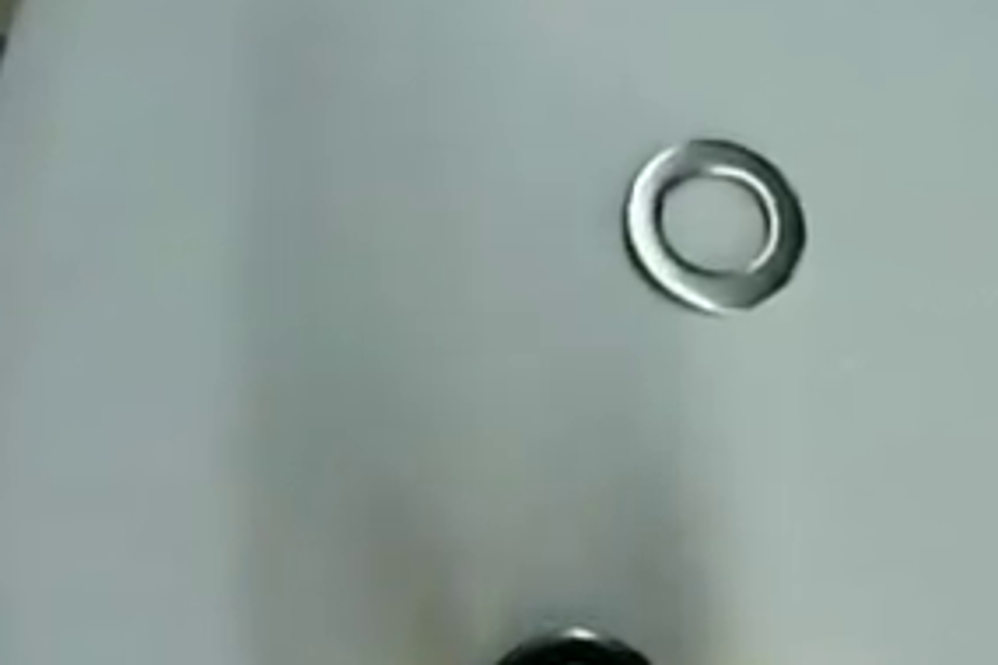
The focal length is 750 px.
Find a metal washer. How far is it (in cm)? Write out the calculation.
Pixel: (712, 292)
Opposite edges: (649, 162), (775, 288)
Size in pixels = √((775 − 649)² + (288 − 162)²) = 178 px
Real size ≈ 3.4 cm
Distance = focal length × real size / size in pixels = 750 × 3.4 / 178 = 14.3 cm
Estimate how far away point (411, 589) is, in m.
0.13
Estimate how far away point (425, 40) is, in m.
0.15
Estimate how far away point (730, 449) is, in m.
0.13
